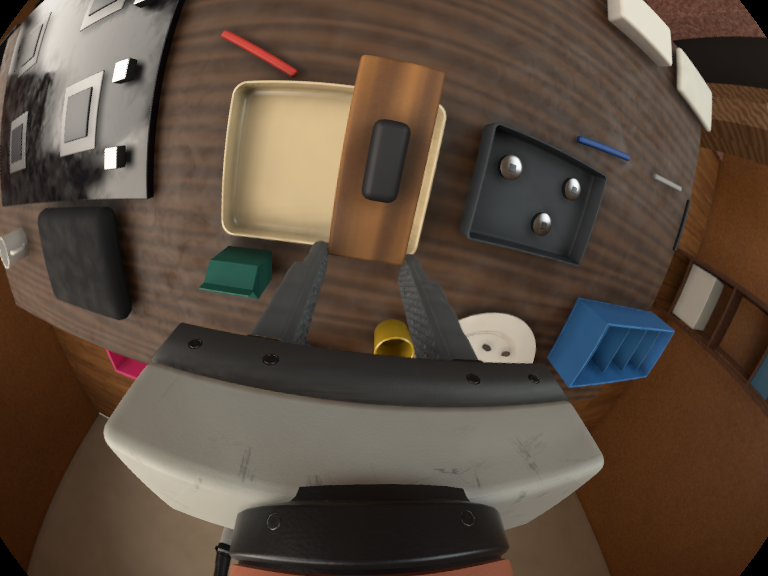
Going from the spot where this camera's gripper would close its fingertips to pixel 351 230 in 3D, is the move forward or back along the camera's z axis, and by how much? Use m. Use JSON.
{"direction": "back", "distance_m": 0.026}

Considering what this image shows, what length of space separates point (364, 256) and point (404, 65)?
0.435 feet

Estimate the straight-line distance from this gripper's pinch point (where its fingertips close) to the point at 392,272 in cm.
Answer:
19.2

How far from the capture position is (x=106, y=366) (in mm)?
1462

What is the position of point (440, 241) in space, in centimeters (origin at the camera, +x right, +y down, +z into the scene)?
(8.0, -6.6, 38.0)

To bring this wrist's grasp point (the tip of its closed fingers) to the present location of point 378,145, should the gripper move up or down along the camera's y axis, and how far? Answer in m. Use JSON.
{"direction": "up", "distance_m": 0.060}

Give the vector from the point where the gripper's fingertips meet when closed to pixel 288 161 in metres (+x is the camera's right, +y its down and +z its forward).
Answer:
(-0.107, -0.142, 0.105)

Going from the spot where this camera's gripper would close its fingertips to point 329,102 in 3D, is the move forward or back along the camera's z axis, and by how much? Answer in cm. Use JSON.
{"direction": "forward", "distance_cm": 7.5}

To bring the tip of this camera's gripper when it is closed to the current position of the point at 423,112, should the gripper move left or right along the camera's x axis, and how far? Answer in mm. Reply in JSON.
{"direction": "right", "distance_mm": 39}

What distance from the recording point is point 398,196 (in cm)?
17.2

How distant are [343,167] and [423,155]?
0.05 meters

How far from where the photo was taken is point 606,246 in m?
0.40

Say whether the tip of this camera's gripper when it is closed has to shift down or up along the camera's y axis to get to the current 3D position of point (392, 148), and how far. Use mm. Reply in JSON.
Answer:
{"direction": "up", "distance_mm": 58}

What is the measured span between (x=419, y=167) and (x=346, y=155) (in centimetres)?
4.7

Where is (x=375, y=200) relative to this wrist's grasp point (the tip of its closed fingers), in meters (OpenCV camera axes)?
(0.010, -0.032, -0.051)

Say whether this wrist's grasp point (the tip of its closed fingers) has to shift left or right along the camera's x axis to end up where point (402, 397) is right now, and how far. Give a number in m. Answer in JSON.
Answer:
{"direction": "right", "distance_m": 0.019}

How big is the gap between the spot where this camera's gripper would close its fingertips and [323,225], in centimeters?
17.3

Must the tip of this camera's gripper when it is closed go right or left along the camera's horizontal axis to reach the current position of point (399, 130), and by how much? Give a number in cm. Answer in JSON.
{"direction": "right", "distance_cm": 2.3}

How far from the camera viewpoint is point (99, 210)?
0.27 metres

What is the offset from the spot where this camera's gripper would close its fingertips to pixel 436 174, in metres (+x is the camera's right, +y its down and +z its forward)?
(0.084, -0.129, 0.130)
